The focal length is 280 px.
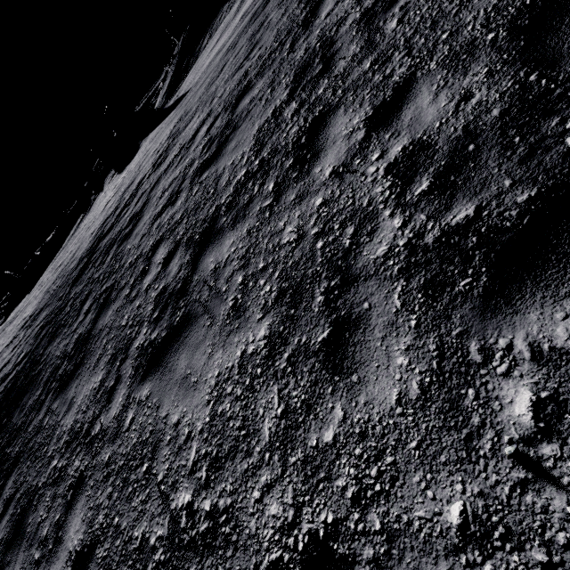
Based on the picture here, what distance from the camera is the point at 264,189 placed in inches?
150

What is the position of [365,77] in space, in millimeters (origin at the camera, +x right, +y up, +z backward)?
(925, 2376, -3270)

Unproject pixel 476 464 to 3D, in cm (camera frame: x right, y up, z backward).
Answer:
(87, -82, -130)

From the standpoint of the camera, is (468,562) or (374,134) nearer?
(468,562)

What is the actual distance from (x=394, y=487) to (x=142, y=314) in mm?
4674

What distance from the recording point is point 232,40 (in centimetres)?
1267

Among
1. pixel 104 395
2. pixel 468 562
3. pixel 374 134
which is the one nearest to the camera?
pixel 468 562

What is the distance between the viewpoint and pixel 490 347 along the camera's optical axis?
1.45 m

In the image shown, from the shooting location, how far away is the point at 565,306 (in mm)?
1320

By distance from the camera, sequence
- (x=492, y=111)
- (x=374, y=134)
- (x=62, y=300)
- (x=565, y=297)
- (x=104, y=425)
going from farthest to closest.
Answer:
(x=62, y=300)
(x=104, y=425)
(x=374, y=134)
(x=492, y=111)
(x=565, y=297)

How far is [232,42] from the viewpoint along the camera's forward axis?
40.2 feet

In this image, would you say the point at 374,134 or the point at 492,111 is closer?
the point at 492,111

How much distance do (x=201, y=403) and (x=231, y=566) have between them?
1.25m

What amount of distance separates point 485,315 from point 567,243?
0.51 metres

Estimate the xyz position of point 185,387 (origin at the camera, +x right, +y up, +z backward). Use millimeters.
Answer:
(-1093, -1132, -3137)

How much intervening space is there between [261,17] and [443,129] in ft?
35.7

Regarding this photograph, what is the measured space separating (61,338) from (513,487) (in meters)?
10.4

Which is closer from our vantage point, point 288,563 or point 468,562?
point 468,562

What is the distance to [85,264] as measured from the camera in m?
11.2

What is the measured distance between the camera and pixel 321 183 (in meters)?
3.01

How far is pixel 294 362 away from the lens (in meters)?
2.26

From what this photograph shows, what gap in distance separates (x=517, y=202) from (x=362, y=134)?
5.59ft

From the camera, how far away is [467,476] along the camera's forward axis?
4.28ft
